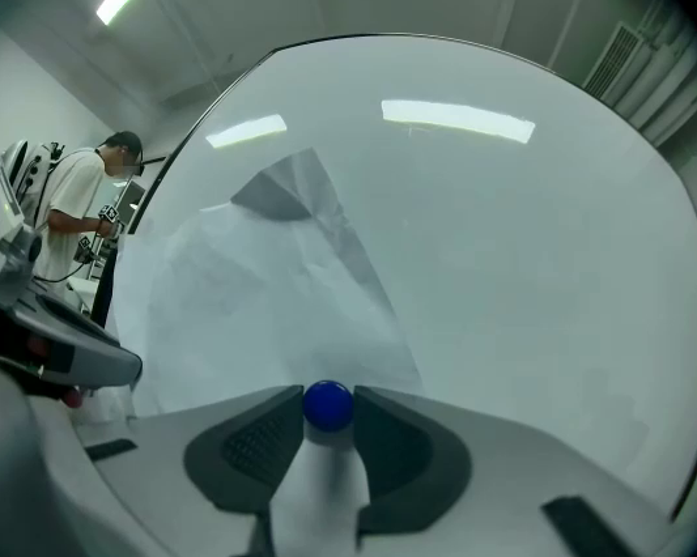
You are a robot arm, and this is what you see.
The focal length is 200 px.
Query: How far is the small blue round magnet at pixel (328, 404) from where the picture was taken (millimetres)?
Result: 107
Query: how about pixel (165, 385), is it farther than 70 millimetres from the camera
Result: yep
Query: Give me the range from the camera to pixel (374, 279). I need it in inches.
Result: 5
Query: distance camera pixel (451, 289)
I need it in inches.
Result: 4
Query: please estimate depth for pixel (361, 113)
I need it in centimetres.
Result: 16
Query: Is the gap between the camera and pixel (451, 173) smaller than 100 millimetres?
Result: nope
